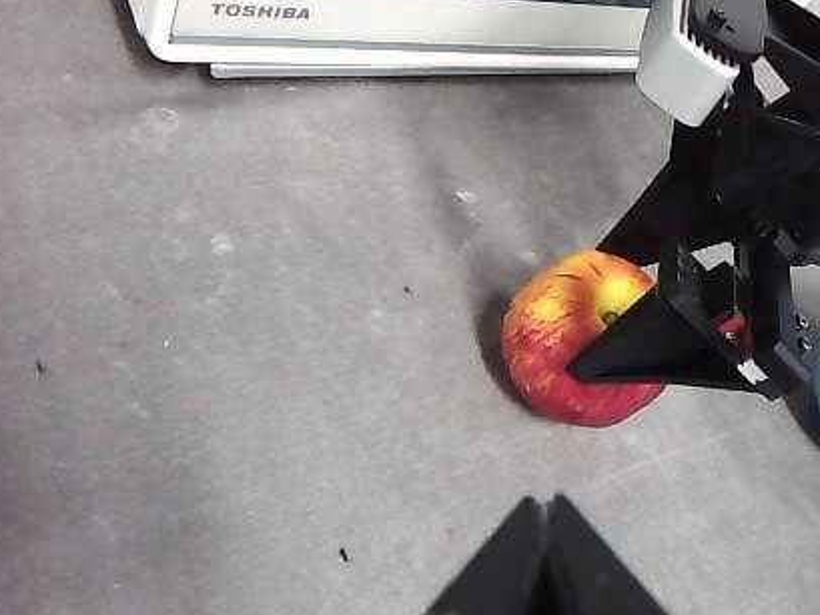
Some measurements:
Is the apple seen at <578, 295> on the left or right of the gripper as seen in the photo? Right.
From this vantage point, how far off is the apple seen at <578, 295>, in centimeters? 37.6 cm.
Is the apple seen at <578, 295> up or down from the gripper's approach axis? Down.
